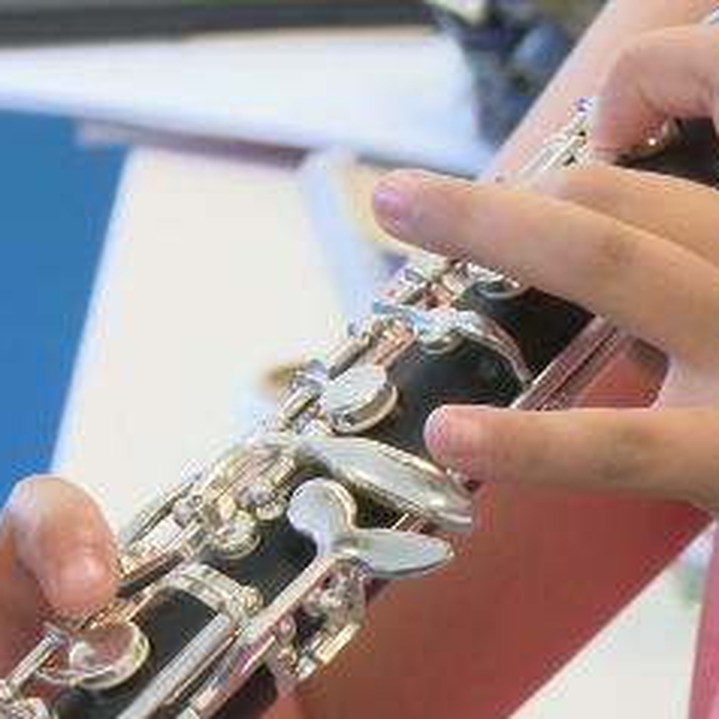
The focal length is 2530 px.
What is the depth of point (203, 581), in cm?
43.5
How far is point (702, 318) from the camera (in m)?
0.40
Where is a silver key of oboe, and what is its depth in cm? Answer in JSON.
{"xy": [394, 478], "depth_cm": 42.4}
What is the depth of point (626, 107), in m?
0.47
